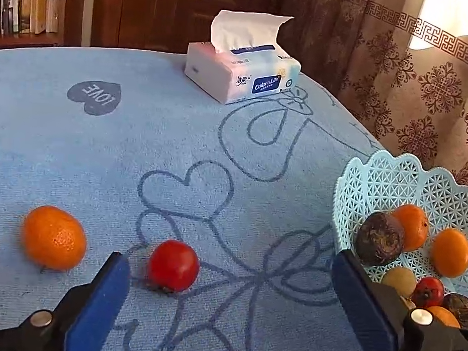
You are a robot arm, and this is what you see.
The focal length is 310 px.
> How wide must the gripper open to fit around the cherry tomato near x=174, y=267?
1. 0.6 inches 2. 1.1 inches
2
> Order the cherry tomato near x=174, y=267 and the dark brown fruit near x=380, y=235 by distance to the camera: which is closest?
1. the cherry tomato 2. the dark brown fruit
1
